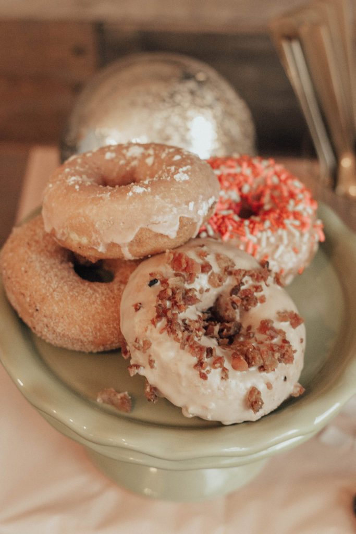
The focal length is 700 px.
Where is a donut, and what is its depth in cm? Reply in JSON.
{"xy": [212, 332], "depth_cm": 30.0}
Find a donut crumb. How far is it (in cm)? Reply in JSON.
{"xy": [115, 399], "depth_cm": 29.6}
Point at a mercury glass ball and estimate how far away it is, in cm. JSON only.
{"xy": [159, 108], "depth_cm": 44.4}
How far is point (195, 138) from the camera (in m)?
0.45
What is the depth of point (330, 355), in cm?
32.1
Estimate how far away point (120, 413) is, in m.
0.29
